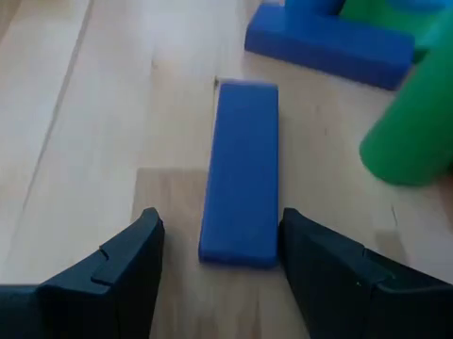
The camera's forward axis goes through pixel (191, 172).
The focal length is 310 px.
What move, in cm along the camera axes (x right, y down, z forward), would bring the gripper's fingertips exactly to the green cylinder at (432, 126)?

[6.4, -3.3, -1.7]

